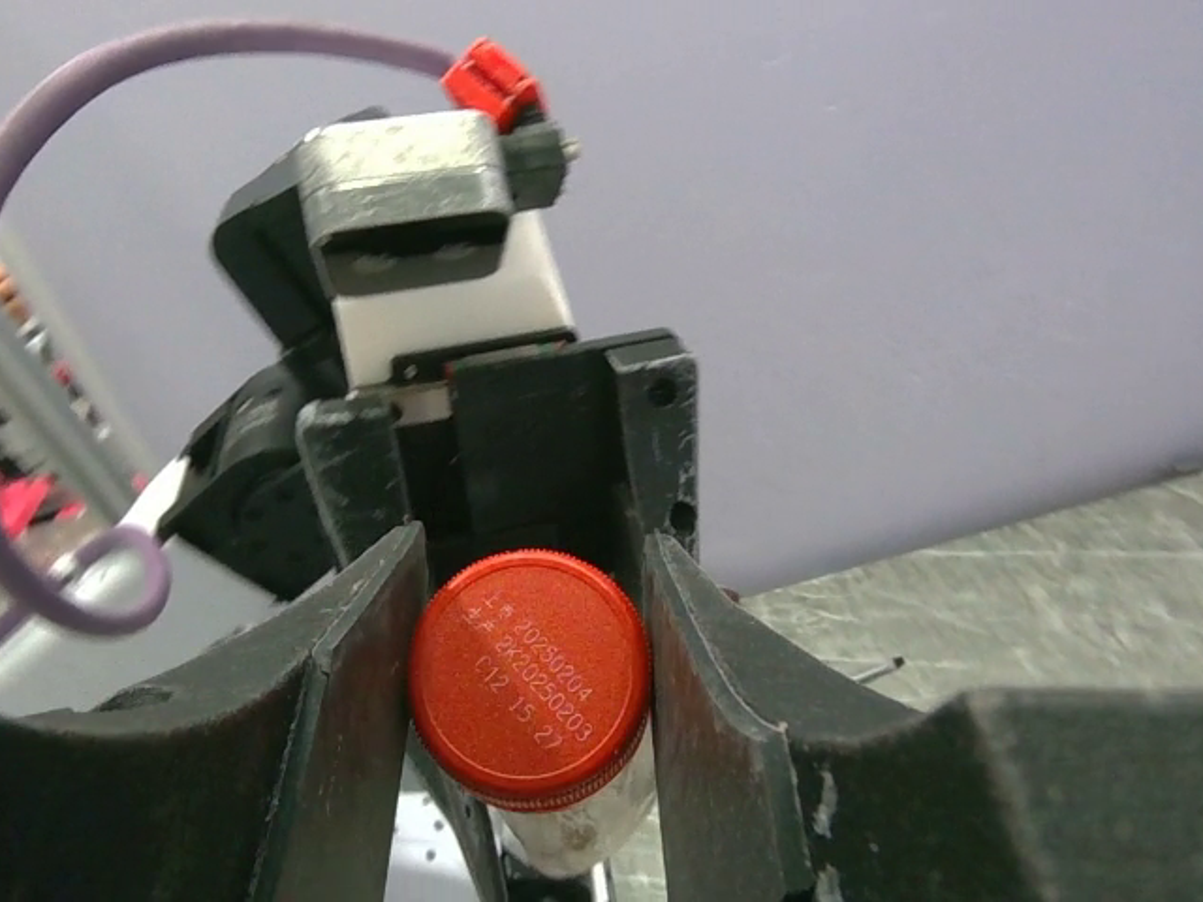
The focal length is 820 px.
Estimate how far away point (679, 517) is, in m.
0.212
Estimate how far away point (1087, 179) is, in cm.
60.7
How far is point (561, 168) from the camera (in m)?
0.177
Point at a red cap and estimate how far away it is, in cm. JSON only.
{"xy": [531, 649], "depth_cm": 12.3}
